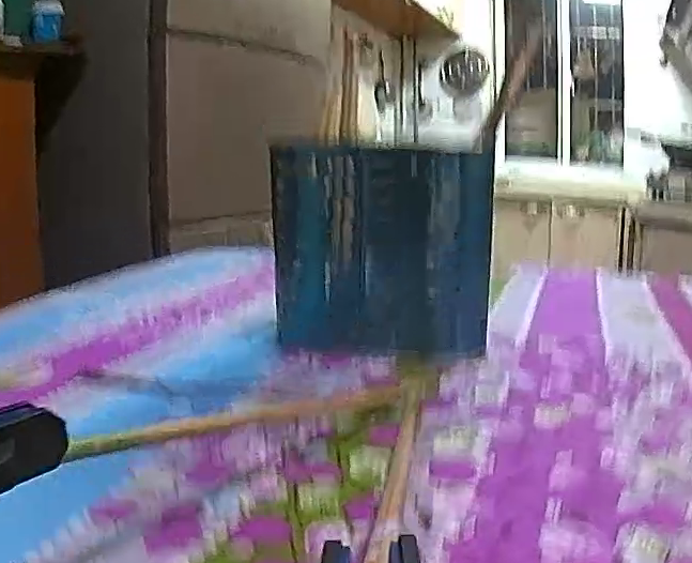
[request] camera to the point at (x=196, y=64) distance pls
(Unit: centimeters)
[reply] 112.5 centimeters
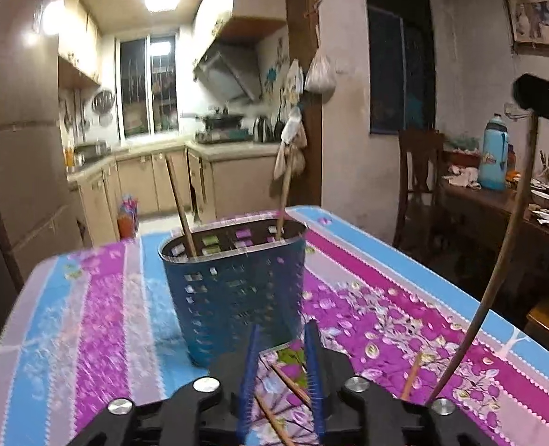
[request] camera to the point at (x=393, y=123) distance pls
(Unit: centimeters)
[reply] 183.3 centimeters
